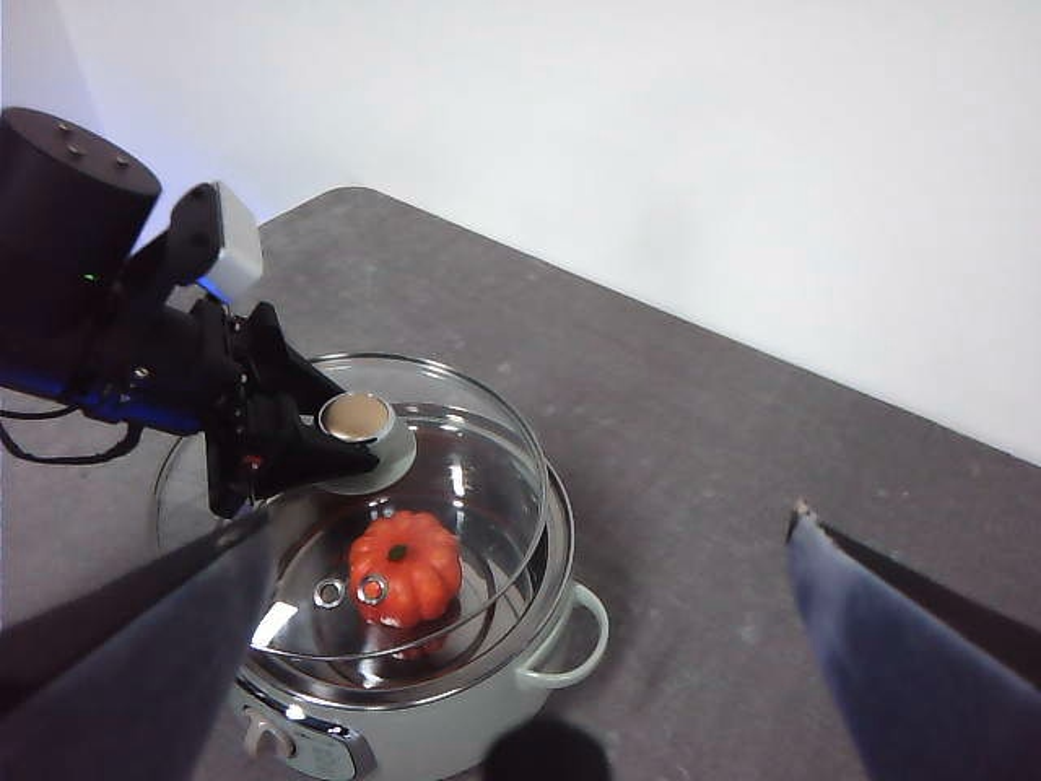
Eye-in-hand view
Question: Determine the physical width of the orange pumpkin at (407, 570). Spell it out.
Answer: seven centimetres

